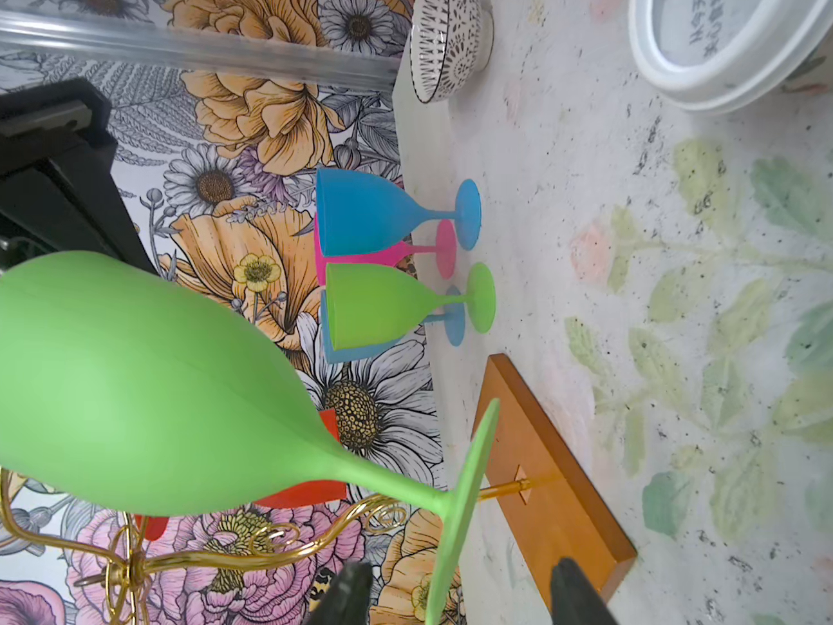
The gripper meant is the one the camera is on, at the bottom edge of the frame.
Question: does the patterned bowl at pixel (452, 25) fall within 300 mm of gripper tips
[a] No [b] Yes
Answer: a

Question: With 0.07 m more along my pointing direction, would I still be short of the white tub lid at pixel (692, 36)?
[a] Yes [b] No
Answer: a

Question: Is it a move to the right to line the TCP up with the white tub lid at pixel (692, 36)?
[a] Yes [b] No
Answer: a

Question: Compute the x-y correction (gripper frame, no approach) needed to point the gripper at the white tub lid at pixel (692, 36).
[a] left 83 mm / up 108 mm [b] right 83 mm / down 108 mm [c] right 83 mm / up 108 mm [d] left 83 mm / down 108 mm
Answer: c

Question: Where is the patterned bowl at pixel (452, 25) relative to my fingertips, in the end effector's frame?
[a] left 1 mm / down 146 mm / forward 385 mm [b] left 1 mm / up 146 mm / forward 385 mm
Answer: b

